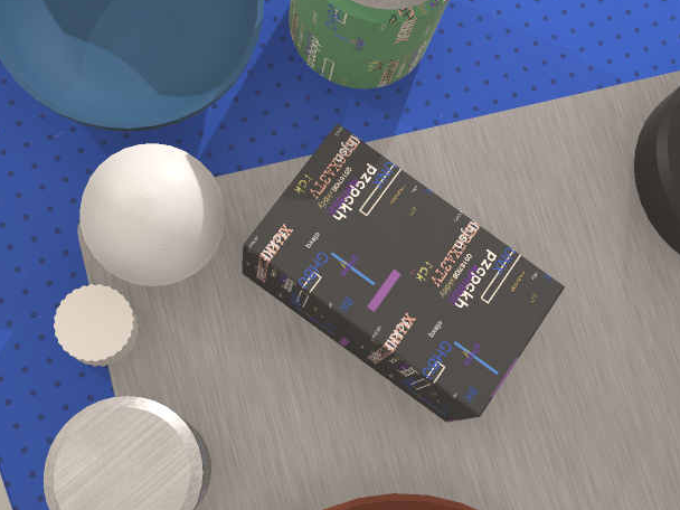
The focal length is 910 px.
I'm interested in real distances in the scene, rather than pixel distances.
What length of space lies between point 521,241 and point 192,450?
23.7 cm

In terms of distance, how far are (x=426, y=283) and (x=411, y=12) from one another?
12.3cm

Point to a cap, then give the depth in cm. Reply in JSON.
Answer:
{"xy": [96, 324], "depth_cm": 42.3}

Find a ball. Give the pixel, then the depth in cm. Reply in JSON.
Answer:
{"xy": [152, 215], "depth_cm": 39.5}

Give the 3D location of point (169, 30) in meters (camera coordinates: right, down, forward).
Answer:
(-0.090, -0.118, 0.480)

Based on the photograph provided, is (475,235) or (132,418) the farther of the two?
(475,235)

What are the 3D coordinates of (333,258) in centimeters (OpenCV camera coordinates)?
(-0.3, 0.2, 40.0)

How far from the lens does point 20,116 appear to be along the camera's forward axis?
18.32 inches

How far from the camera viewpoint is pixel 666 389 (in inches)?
18.60

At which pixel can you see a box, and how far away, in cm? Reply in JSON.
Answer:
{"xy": [399, 277], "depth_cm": 40.1}

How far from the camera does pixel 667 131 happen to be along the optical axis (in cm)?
46.7

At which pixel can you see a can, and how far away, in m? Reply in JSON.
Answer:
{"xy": [125, 468], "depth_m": 0.305}

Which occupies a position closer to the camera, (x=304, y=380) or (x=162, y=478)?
(x=162, y=478)

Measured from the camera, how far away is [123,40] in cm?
47.6

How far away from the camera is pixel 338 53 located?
17.68 inches

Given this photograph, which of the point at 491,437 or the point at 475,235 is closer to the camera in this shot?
the point at 475,235

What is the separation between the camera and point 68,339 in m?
0.420

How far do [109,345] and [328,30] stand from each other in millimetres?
180

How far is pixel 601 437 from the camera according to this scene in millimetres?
463

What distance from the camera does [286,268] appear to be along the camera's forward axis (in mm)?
396

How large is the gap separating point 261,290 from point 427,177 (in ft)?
0.352
